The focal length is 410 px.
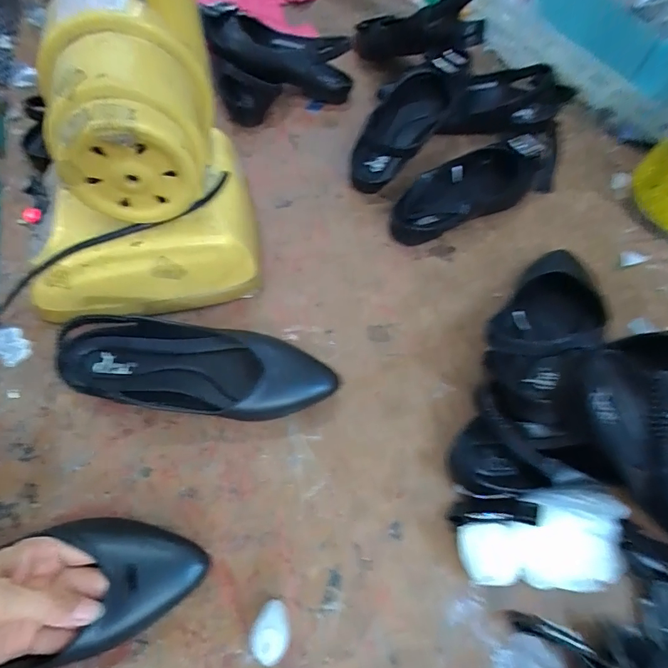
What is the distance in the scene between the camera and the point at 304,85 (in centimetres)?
57.6

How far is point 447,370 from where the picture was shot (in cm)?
39.8

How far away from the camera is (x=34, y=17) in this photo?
2.052ft

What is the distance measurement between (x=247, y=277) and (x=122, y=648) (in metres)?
0.305

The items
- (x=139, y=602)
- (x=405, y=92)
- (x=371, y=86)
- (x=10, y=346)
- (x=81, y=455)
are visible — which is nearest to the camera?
(x=139, y=602)

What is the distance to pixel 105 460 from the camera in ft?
1.125

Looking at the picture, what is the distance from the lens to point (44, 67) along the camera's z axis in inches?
10.92

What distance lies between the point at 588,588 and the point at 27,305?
1.771ft

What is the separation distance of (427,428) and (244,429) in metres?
0.162

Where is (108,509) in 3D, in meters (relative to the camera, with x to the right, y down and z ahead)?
(-0.179, 0.139, 0.324)

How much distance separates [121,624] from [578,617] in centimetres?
32.7

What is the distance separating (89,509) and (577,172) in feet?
2.126

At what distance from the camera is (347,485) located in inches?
13.56

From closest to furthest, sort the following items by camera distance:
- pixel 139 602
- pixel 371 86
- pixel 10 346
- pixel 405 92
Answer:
pixel 139 602 < pixel 10 346 < pixel 405 92 < pixel 371 86

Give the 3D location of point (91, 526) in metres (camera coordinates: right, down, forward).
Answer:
(-0.177, 0.141, 0.299)

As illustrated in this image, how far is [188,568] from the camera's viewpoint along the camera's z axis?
289 millimetres

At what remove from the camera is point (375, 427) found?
37.0cm

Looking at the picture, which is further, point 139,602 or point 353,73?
point 353,73

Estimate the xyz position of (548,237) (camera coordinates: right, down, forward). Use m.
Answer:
(0.255, -0.115, 0.487)

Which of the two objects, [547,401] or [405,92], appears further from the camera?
[405,92]

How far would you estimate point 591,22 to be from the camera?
0.600 metres

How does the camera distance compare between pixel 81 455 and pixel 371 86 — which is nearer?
pixel 81 455

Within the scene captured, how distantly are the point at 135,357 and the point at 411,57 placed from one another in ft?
1.756
